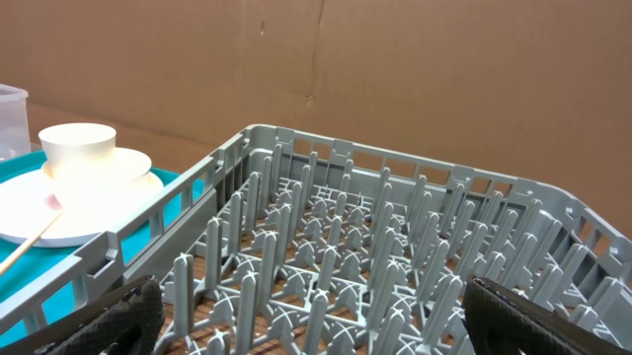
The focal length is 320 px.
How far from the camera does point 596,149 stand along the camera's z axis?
19.61 inches

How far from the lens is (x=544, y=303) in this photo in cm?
31.0

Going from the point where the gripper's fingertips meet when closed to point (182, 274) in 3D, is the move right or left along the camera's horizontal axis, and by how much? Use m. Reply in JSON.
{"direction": "left", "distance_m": 0.094}

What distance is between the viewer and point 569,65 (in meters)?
0.469

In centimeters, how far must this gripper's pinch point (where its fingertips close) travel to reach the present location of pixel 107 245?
20.4

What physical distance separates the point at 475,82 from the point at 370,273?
1.188 feet

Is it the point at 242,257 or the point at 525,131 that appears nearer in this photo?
the point at 242,257

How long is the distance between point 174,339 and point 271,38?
481 mm

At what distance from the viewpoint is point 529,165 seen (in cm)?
52.8

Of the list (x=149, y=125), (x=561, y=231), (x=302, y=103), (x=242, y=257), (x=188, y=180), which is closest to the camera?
(x=188, y=180)

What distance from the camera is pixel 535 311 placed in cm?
6.9

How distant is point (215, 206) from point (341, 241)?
0.551ft

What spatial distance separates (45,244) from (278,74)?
0.416 metres

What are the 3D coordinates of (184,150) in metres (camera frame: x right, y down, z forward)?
(-0.253, -0.050, 0.627)

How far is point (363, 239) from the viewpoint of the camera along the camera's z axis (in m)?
0.424

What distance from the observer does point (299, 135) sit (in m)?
0.499

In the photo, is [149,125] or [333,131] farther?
[149,125]

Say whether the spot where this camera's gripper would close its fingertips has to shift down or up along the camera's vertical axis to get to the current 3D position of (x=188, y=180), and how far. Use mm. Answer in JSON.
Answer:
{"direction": "up", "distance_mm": 30}

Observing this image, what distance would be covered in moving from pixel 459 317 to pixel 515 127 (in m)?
0.354

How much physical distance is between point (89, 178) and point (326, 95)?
37.8 cm

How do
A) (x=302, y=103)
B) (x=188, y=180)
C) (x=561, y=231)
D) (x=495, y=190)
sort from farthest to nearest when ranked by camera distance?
(x=302, y=103) → (x=495, y=190) → (x=561, y=231) → (x=188, y=180)

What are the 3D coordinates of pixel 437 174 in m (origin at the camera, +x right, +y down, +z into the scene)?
(0.193, -0.003, 0.496)

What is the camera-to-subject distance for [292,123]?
604 millimetres

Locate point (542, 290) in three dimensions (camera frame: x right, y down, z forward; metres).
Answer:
(0.220, 0.110, 0.305)

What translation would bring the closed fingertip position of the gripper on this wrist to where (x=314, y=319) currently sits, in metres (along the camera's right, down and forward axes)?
(0.001, 0.064, 0.126)

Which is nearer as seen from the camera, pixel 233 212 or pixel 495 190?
pixel 233 212

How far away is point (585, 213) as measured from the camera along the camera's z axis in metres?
0.396
